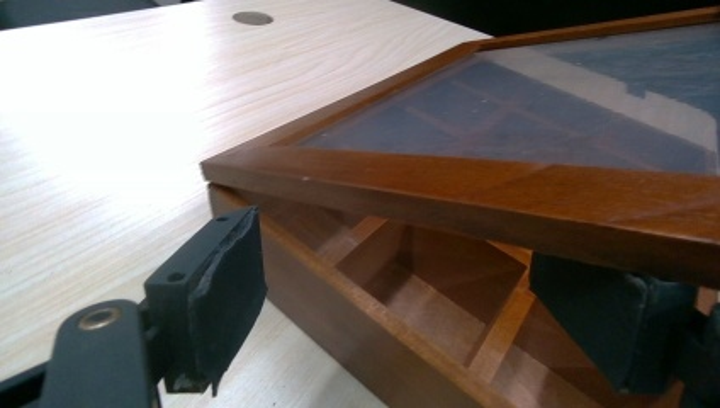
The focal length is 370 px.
Camera-wise, pixel (435, 216) or pixel (330, 362), which is closer?
Pixel (435, 216) is closest.
Depth comparison between pixel (243, 109) and pixel (447, 284): which is farther?
pixel (243, 109)
Does pixel (364, 347) or pixel (483, 276) sit farther from the camera?
That's pixel (483, 276).
Estimate depth: pixel (583, 192). I need it in centimeters.
Looks like 7.3 cm.
